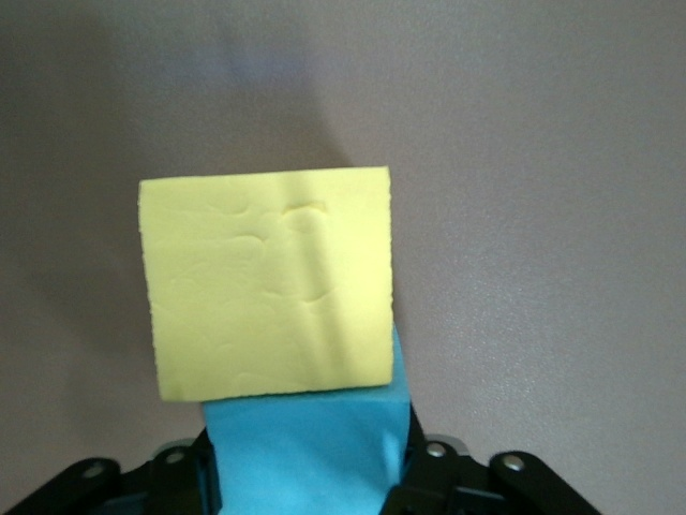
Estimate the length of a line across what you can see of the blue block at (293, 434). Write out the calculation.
Actual size ≈ 5.6 cm
Edges: (214, 445), (408, 419)
Size in the image = √((408 - 214)² + (445 - 419)²) = 196 px
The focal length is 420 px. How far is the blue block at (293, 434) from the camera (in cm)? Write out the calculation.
Distance from the camera = focal length · actual size / size in the image = 420 · 5.6 / 196 = 12.0 cm
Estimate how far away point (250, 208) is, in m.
0.101
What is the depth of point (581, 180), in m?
0.159
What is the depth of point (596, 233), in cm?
16.3
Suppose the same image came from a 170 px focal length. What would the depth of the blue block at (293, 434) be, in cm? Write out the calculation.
Distance from the camera = focal length · actual size / size in the image = 170 · 5.6 / 196 = 4.9 cm
